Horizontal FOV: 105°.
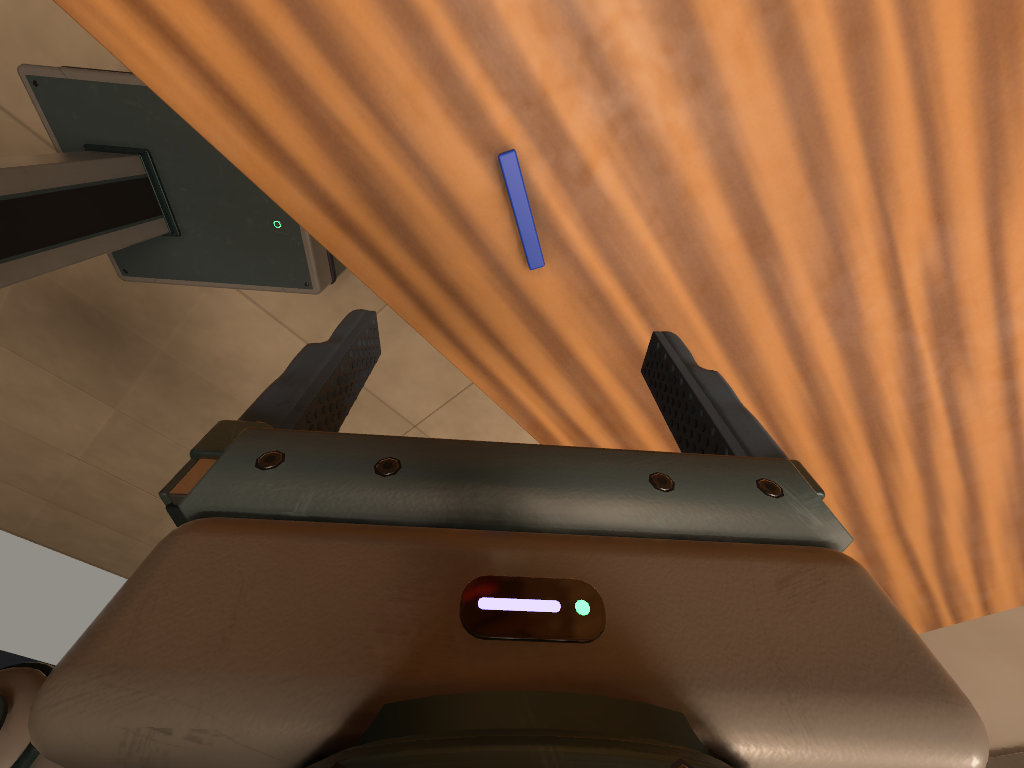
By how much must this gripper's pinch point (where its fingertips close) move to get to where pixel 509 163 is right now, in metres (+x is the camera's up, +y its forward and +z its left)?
(0.146, 0.127, 0.003)

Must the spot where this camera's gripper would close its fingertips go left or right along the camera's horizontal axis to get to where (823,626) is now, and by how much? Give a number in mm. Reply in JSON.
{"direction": "right", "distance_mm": 41}

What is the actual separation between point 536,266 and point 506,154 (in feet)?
0.28

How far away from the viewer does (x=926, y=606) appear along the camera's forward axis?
0.68 metres

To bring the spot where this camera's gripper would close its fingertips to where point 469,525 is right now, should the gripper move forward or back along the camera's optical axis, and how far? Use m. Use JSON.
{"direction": "back", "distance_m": 0.100}

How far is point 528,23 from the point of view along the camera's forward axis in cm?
25.8

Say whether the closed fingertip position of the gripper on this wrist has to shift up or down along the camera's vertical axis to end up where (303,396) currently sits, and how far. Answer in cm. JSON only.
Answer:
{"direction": "down", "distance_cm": 2.1}

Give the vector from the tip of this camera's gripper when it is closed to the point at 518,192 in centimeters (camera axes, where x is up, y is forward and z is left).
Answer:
(13.0, 13.8, -0.4)

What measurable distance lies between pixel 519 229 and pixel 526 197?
2.4 centimetres

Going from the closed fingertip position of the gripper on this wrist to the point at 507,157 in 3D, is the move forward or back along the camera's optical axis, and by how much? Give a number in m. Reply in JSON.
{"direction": "forward", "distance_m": 0.125}

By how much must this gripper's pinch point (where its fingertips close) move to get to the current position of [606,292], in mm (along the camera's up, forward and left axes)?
(67, 198, -86)

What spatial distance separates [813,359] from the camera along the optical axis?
40.2 centimetres

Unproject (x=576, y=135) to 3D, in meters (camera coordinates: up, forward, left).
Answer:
(0.186, 0.292, -0.048)

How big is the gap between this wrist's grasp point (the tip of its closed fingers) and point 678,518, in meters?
0.11

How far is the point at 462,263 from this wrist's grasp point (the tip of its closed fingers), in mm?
208

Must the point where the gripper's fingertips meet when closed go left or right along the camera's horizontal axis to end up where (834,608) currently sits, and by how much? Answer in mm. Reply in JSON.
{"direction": "right", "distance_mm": 44}

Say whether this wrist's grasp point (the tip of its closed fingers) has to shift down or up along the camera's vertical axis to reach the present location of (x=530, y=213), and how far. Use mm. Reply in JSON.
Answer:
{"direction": "up", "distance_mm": 117}

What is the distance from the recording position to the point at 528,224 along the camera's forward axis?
12.37 inches

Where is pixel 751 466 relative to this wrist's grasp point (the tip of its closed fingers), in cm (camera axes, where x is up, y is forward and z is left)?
(-3.4, -8.5, -4.7)
